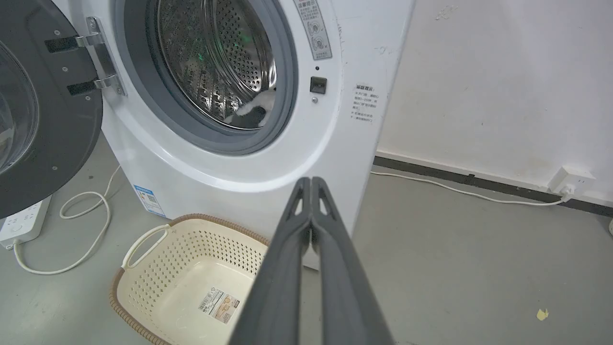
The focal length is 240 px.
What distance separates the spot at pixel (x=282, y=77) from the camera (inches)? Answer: Roughly 13.2 in.
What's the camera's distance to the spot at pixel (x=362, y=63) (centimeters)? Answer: Roughly 27.5 cm.
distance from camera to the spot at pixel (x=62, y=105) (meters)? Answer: Roughly 0.395 m.
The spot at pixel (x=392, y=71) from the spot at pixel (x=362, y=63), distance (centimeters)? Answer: Roughly 3.7 cm.
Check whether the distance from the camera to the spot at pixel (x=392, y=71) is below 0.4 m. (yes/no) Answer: Yes.
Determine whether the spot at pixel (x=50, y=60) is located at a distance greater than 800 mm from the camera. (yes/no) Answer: No.
